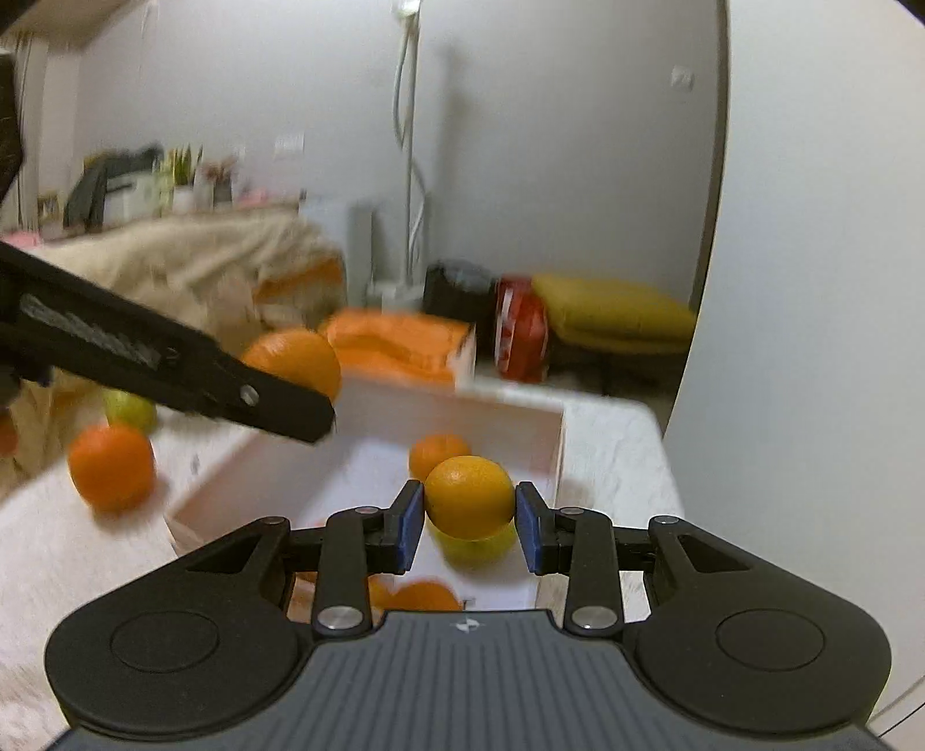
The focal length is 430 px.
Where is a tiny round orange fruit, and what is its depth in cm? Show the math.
Pixel: (432, 449)
Endpoints: (409, 468), (461, 438)
Span in pixels = sqrt((461 - 409)^2 + (468 - 438)^2) = 60 px
Actual span: about 4.3 cm
Depth = focal length * actual span / span in pixels = 430 * 4.3 / 60 = 30.8 cm
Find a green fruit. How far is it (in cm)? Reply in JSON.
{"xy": [126, 408], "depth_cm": 31.3}
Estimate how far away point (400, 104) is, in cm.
134.6
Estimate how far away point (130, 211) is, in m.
1.641
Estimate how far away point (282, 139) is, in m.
1.663
